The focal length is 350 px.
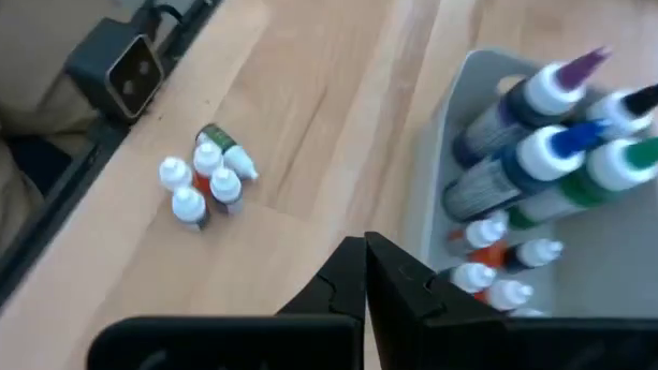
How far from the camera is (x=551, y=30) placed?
37.0cm

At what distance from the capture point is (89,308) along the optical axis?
19.9cm

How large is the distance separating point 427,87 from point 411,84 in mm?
15

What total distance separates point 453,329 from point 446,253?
0.219 metres

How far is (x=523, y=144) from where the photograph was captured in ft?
0.627

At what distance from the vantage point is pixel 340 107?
0.283 meters

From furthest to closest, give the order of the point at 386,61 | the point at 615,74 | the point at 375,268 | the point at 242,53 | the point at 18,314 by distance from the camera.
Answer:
the point at 615,74
the point at 386,61
the point at 242,53
the point at 18,314
the point at 375,268

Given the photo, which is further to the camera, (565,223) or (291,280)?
(565,223)

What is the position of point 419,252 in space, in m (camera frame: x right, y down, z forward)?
(0.050, 0.037, 0.192)

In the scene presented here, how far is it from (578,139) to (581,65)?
44mm

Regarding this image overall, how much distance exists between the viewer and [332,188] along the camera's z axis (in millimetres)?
256

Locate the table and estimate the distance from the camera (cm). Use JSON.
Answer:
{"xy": [346, 210], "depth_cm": 25.1}

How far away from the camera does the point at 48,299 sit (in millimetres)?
196

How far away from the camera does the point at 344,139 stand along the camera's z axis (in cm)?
27.2

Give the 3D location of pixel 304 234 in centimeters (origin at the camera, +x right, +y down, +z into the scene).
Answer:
(-1.7, 3.4, 23.9)

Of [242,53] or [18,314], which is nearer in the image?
[18,314]

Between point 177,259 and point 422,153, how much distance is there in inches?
7.24

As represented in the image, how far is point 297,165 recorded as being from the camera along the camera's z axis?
10.10 inches
